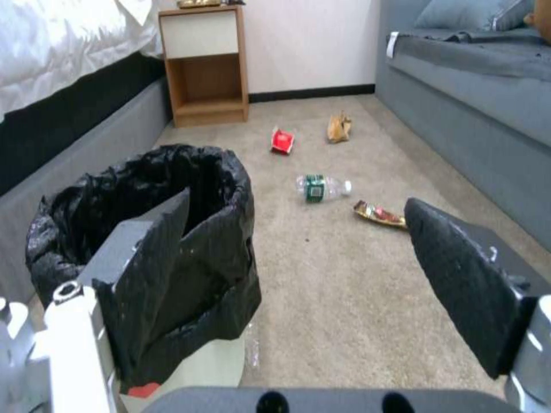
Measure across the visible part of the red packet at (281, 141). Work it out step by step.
Actual size ≈ 9.2 cm
Endpoints: (271, 139), (292, 144)
Size in pixels = √((292 − 271)² + (144 − 139)²) = 22 px
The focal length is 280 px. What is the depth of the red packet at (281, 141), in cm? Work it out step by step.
Depth = focal length × actual size ÷ size in pixels = 280 × 9.2 ÷ 22 = 117.1 cm
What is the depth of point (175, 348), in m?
0.334
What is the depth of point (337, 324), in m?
0.549
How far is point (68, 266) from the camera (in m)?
0.274
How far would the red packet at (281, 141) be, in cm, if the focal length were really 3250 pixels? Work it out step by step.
Depth = focal length × actual size ÷ size in pixels = 3250 × 9.2 ÷ 22 = 1359.1 cm
